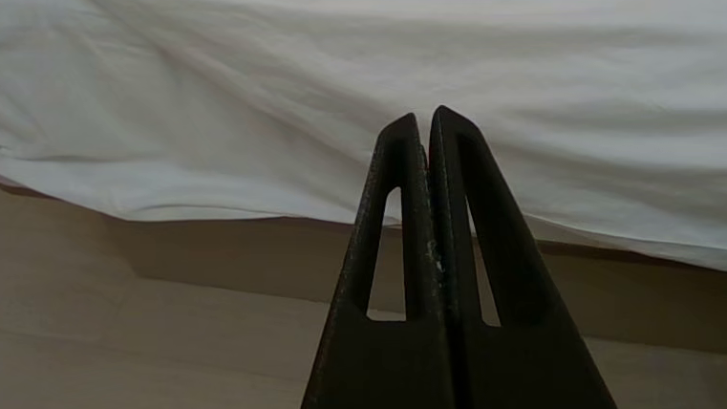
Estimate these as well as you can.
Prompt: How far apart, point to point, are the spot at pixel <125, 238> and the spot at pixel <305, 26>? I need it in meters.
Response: That's roughly 0.66m.

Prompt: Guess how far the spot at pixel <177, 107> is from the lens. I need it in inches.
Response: Maybe 25in.

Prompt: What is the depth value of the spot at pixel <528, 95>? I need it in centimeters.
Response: Its depth is about 44cm.

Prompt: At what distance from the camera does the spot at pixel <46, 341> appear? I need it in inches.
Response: 37in.

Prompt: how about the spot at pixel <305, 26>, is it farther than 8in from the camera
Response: Yes.

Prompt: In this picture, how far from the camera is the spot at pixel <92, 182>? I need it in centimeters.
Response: Roughly 72cm from the viewpoint.

